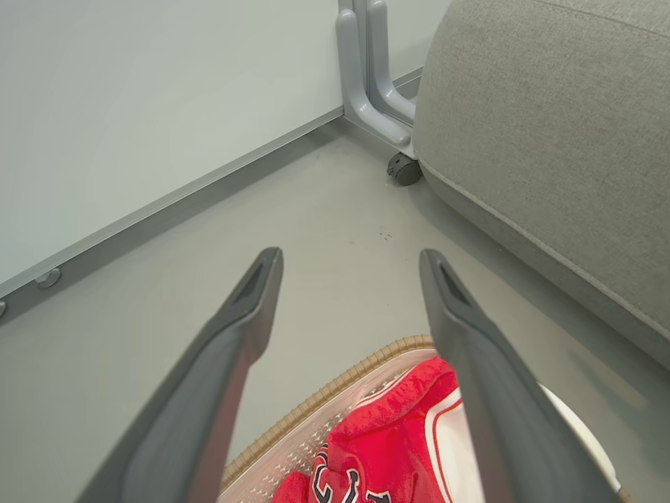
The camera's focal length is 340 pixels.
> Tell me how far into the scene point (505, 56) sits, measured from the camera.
307 mm.
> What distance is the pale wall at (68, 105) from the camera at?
384 mm.
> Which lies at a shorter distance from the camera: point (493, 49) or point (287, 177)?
Point (493, 49).
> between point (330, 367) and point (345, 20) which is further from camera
Point (345, 20).
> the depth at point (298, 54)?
524 mm.
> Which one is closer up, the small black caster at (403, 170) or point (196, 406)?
Point (196, 406).
